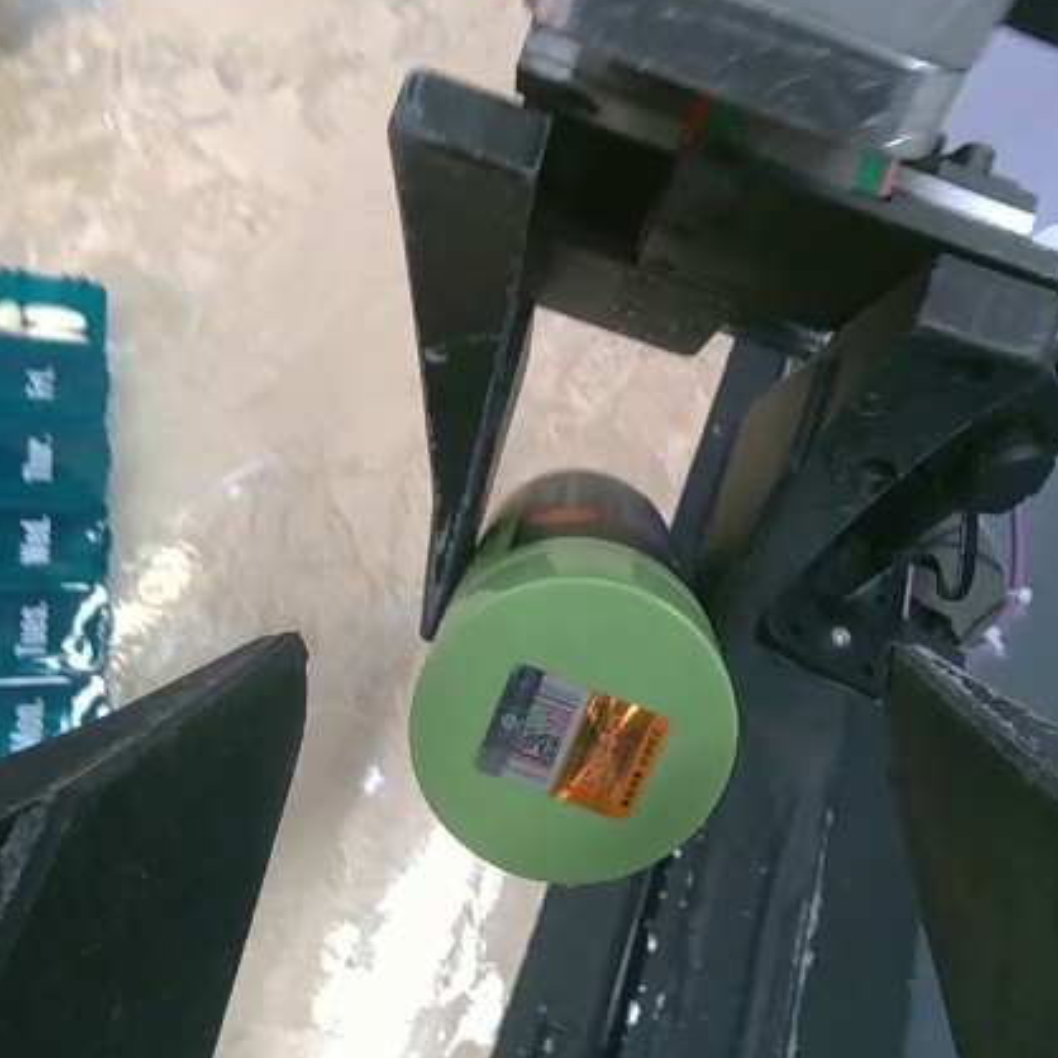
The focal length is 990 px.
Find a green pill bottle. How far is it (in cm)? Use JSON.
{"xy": [573, 727], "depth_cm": 14.6}
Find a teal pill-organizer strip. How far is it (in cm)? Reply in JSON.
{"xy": [29, 621], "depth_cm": 28.1}
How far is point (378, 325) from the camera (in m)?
0.421
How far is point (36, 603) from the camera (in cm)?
28.4
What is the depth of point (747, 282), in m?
0.174
